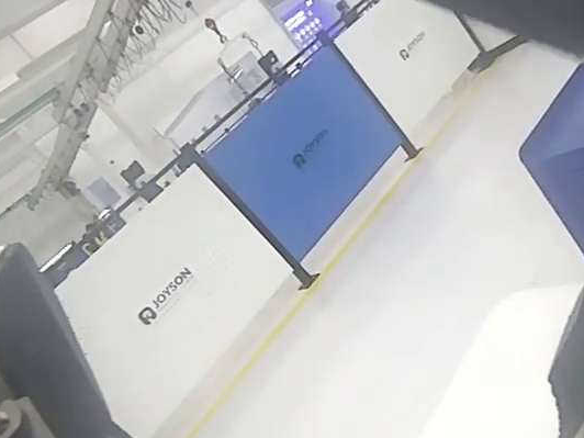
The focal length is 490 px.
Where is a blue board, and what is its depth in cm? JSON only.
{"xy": [298, 160], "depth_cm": 294.2}
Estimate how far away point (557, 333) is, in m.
0.591
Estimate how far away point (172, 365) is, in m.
2.563
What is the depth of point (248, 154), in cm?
282.5
